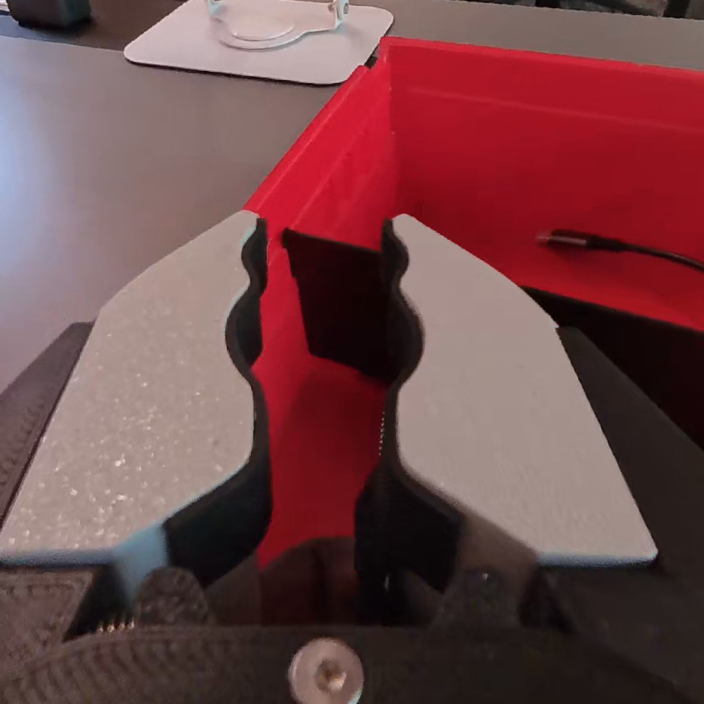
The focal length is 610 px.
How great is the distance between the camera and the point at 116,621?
0.07 m

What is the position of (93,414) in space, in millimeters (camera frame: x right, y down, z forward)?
(-34, 7, 79)

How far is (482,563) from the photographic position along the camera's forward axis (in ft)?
0.23

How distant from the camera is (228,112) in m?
0.45

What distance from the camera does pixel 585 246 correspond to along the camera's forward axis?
326 millimetres

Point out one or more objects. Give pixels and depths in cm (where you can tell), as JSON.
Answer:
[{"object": "red bin", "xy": [621, 115], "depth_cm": 28.5}, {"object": "black divider", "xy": [699, 381], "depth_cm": 21.5}, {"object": "white stand", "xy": [261, 37], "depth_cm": 51.3}, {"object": "metal plug", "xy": [660, 256]}]

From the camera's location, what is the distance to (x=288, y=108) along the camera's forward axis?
451mm

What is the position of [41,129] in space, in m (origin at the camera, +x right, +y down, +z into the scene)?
(-0.243, -0.176, 0.441)

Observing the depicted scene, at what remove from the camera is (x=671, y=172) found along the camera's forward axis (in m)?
0.30

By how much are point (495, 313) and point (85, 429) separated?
0.06 meters

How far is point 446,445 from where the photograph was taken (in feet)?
0.26

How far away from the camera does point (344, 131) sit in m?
0.27
